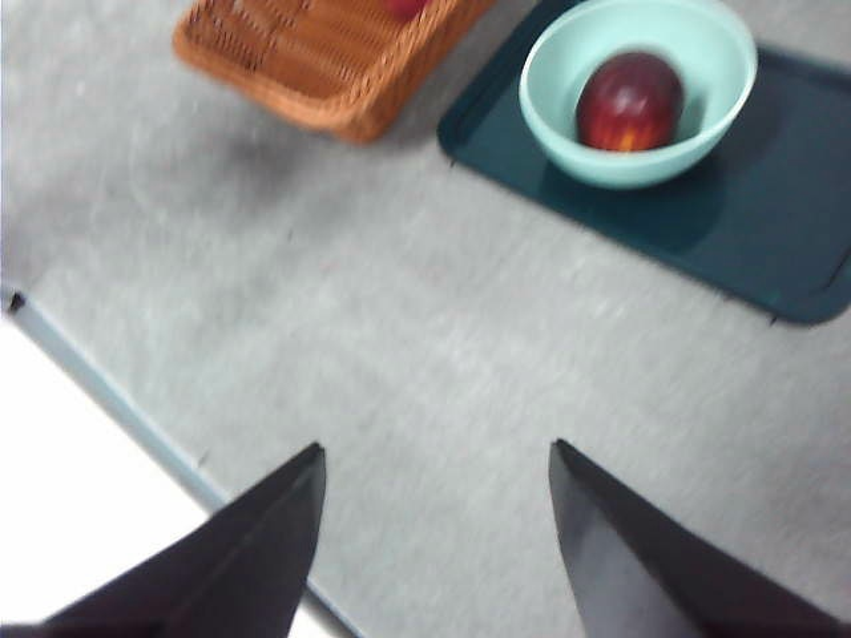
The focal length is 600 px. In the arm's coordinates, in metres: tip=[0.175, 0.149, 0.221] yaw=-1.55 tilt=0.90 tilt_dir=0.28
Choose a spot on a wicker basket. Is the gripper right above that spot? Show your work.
Wicker basket: at (321, 59)
Where the gripper would land: (556, 562)
Error right in the image ≈ -0.147 m
Error up in the image ≈ 0.366 m
Image right, in the arm's axes = (cos(yaw), sin(yaw)) = (cos(-1.55), sin(-1.55)) = (0.021, -1.000)
Image up, in the arm's axes = (-sin(yaw), cos(yaw)) = (1.000, 0.021)
Move = error right · image right + error up · image up = -0.147 · (0.021, -1.000) + 0.366 · (1.000, 0.021) = (0.363, 0.155) m
Target = tip + move = (0.175, 0.149) + (0.363, 0.155) = (0.538, 0.304) m
Length of the move = √(0.363² + 0.155²) = 0.395 m
Lined up (within 0.02 m)? 0.395 ≥ 0.02, so no
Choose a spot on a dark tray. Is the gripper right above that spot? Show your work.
Dark tray: at (771, 226)
Where the gripper would land: (556, 562)
Error right in the image ≈ 0.131 m
Error up in the image ≈ 0.167 m
Image right, in the arm's axes = (cos(yaw), sin(yaw)) = (cos(-1.55), sin(-1.55)) = (0.021, -1.000)
Image up, in the arm's axes = (-sin(yaw), cos(yaw)) = (1.000, 0.021)
Move = error right · image right + error up · image up = 0.131 · (0.021, -1.000) + 0.167 · (1.000, 0.021) = (0.170, -0.127) m
Target = tip + move = (0.175, 0.149) + (0.170, -0.127) = (0.345, 0.022) m
Length of the move = √(0.170² + (-0.127)²) = 0.212 m
Lined up (within 0.02 m)? 0.212 ≥ 0.02, so no
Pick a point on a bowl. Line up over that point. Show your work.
Bowl: at (637, 152)
Where the gripper would land: (556, 562)
Error right in the image ≈ 0.066 m
Error up in the image ≈ 0.203 m
Image right, in the arm's axes = (cos(yaw), sin(yaw)) = (cos(-1.55), sin(-1.55)) = (0.021, -1.000)
Image up, in the arm's axes = (-sin(yaw), cos(yaw)) = (1.000, 0.021)
Move = error right · image right + error up · image up = 0.066 · (0.021, -1.000) + 0.203 · (1.000, 0.021) = (0.204, -0.062) m
Target = tip + move = (0.175, 0.149) + (0.204, -0.062) = (0.379, 0.087) m
Length of the move = √(0.204² + (-0.062)²) = 0.213 m
Lined up already (within 0.02 m)? 0.213 ≥ 0.02, so no
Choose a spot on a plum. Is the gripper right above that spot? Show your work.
Plum: at (629, 100)
Where the gripper would land: (556, 562)
Error right in the image ≈ 0.065 m
Error up in the image ≈ 0.220 m
Image right, in the arm's axes = (cos(yaw), sin(yaw)) = (cos(-1.55), sin(-1.55)) = (0.021, -1.000)
Image up, in the arm's axes = (-sin(yaw), cos(yaw)) = (1.000, 0.021)
Move = error right · image right + error up · image up = 0.065 · (0.021, -1.000) + 0.220 · (1.000, 0.021) = (0.221, -0.060) m
Target = tip + move = (0.175, 0.149) + (0.221, -0.060) = (0.396, 0.089) m
Length of the move = √(0.221² + (-0.060)²) = 0.229 m
Lined up (within 0.02 m)? 0.229 ≥ 0.02, so no
